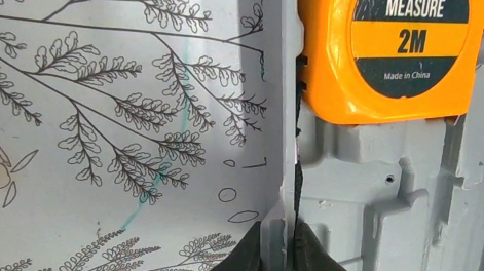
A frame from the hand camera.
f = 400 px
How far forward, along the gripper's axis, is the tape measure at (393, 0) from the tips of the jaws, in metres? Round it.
0.02 m.
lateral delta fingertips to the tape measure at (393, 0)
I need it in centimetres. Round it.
Right 3 cm.
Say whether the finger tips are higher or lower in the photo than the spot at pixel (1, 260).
Higher.
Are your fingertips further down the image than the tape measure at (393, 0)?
Yes.
